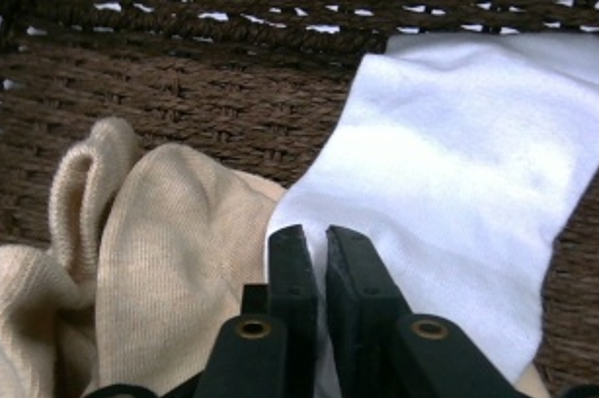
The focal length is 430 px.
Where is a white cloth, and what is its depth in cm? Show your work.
Position in the image: (486, 119)
Edges: (346, 106), (568, 215)
Size in the image = √((568 − 346)² + (215 − 106)²) = 247 px
Real size ≈ 7.3 cm
Depth = focal length × real size / size in the image = 430 × 7.3 / 247 = 12.7 cm
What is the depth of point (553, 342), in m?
0.136
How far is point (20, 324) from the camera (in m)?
0.087
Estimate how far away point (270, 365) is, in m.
0.061
